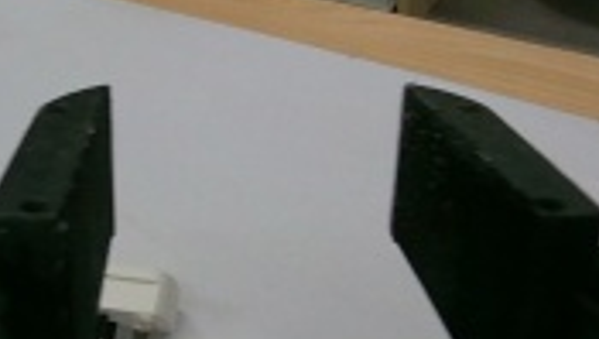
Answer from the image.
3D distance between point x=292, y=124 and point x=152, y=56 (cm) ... 11.1
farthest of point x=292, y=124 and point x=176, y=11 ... point x=176, y=11
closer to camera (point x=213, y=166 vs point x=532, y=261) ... point x=532, y=261
